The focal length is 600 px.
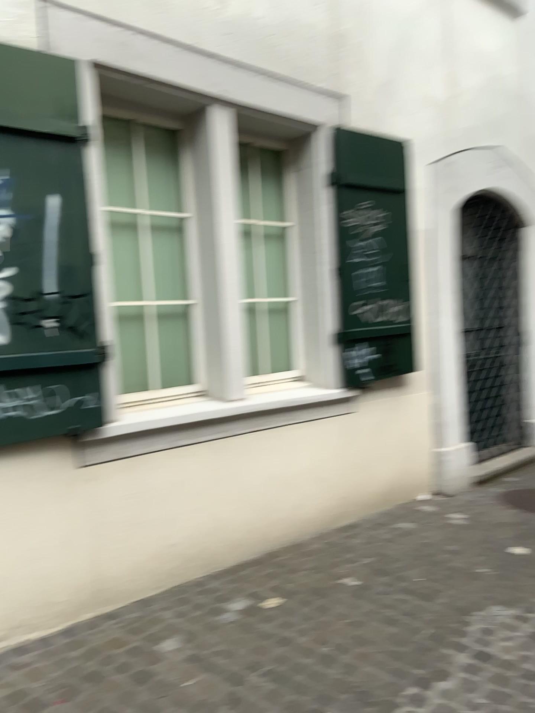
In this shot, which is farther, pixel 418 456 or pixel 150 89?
pixel 418 456

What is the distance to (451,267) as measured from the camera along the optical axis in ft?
15.6

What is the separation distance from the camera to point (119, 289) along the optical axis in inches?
129

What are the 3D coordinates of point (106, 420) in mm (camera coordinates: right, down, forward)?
(-753, 337, 2795)

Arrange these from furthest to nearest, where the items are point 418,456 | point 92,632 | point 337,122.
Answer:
1. point 418,456
2. point 337,122
3. point 92,632

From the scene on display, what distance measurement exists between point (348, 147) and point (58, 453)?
103 inches

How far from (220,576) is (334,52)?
3.23 metres

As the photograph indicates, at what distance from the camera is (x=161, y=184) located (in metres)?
3.40

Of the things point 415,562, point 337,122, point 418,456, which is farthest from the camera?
point 418,456

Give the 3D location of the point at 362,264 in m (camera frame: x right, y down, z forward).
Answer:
(0.63, -0.56, 3.94)

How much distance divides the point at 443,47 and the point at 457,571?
3.74 metres

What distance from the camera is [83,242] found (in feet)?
8.71

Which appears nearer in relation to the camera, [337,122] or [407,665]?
[407,665]

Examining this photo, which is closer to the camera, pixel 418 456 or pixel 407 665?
pixel 407 665

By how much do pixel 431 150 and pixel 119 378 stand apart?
291 centimetres

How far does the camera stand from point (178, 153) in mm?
3455

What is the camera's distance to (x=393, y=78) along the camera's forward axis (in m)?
4.18

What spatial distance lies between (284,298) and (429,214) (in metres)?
1.39

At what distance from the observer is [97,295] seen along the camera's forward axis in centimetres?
269

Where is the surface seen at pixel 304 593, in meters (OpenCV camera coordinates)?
(0.18, 1.21, 2.94)

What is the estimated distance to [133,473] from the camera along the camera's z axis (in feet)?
9.61

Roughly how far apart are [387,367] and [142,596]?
217 centimetres

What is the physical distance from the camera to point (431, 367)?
460 cm
